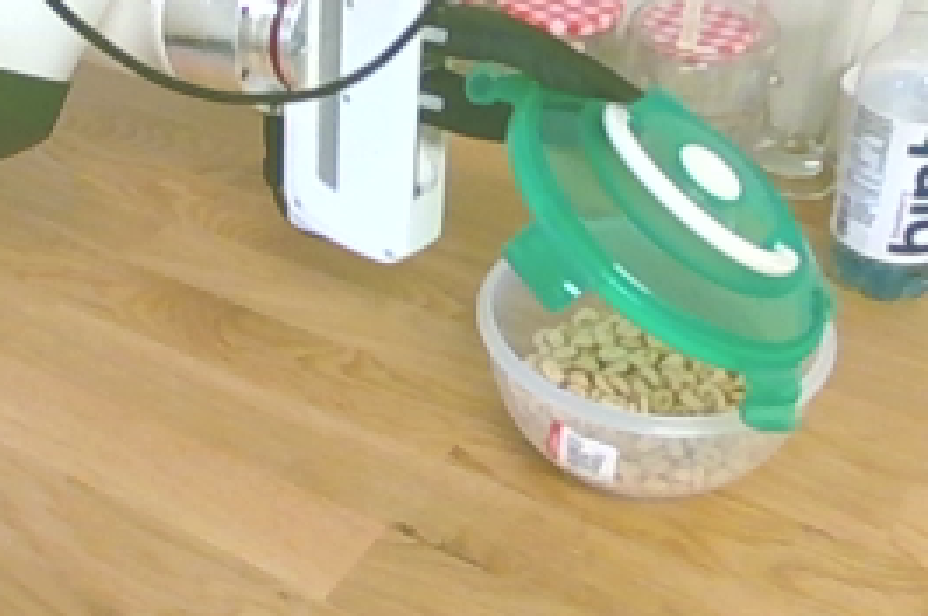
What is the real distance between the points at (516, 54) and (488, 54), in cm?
1.4
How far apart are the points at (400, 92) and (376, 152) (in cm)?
3.4
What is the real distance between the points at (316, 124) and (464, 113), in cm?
8.1
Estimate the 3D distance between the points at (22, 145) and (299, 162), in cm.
13.2
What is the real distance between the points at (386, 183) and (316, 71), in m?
0.062
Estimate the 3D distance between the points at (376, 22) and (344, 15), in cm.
1.7
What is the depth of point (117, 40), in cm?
67.7
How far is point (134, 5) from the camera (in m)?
0.660
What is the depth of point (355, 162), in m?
0.645
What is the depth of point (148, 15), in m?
0.655
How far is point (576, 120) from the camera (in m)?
0.581
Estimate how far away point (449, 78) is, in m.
0.613
